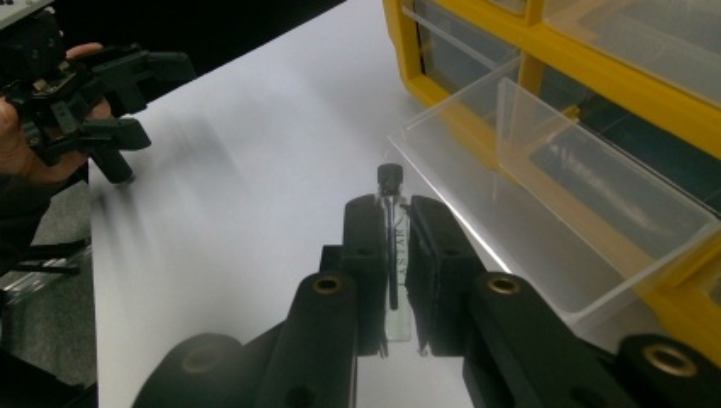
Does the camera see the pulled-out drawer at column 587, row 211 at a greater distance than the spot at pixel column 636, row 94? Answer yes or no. yes
